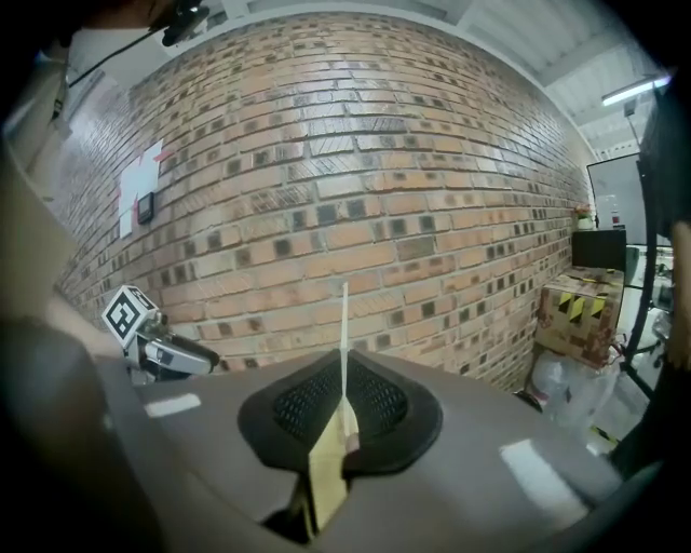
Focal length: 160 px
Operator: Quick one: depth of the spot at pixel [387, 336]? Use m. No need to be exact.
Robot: It's 0.43 m away.
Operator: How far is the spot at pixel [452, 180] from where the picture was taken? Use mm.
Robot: Estimated at 404 mm.
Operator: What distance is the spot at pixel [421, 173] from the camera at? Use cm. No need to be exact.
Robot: 39 cm.
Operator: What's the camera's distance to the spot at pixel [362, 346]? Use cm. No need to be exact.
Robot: 43 cm, roughly.
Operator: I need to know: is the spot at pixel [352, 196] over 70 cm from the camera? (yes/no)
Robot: No
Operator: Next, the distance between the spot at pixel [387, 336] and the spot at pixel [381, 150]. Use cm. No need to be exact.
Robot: Best guess: 51 cm.
